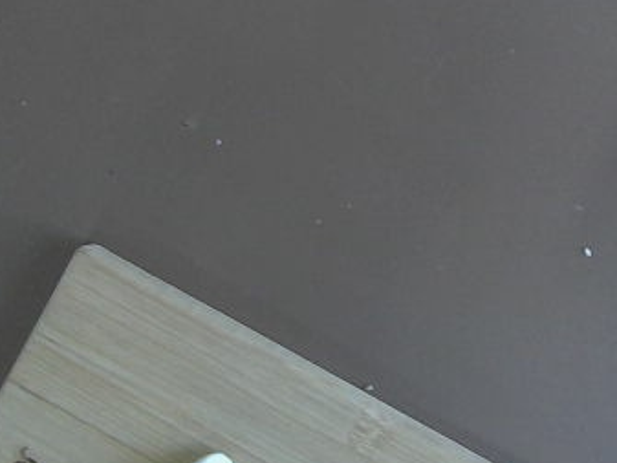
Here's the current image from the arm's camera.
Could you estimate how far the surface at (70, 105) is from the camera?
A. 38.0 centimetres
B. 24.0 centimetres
A
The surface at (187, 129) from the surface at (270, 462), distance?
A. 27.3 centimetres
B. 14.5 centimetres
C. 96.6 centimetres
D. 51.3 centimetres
B
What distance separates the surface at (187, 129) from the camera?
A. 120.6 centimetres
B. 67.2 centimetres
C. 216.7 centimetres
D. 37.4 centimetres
D
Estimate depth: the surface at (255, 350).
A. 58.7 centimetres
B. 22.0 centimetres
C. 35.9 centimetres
C
